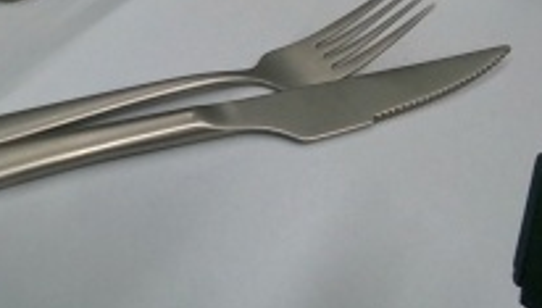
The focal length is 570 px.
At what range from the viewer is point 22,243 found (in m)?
0.146

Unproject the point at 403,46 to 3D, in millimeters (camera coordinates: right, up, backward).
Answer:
(50, 41, -226)

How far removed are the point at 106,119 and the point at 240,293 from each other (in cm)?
7.1

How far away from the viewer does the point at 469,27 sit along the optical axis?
240mm

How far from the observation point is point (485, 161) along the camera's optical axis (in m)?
0.195

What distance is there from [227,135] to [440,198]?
6.7 centimetres

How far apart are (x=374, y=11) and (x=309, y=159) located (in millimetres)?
86

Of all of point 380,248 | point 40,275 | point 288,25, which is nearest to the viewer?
point 40,275

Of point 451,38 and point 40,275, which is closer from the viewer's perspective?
point 40,275

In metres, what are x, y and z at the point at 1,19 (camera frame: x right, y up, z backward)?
(-0.100, 0.050, -0.198)

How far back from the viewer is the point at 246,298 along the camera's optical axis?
0.489 feet

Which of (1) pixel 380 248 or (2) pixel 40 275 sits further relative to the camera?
(1) pixel 380 248

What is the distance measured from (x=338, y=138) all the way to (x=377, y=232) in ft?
0.116

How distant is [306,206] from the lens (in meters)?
0.171

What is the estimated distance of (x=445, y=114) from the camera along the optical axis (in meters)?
0.206

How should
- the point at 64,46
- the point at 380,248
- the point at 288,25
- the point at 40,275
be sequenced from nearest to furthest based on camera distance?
the point at 40,275 → the point at 380,248 → the point at 64,46 → the point at 288,25

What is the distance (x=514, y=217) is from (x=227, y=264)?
89mm

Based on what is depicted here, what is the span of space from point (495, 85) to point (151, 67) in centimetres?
12.5

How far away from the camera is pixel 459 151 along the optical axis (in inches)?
7.70

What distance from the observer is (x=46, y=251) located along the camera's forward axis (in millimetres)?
146

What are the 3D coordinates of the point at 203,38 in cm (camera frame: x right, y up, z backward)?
(-2.5, 4.3, -21.0)

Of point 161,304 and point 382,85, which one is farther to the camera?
point 382,85

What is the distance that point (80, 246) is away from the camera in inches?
5.85
